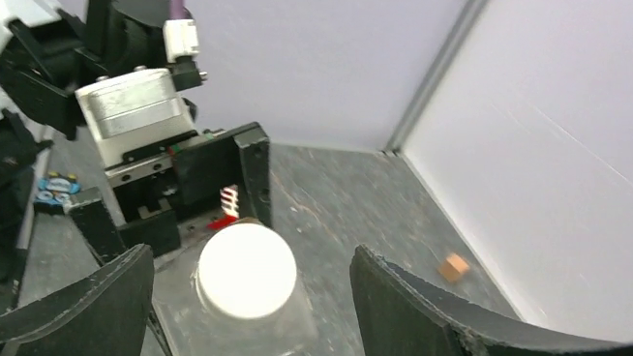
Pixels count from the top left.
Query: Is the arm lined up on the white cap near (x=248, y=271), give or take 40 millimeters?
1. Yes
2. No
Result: 1
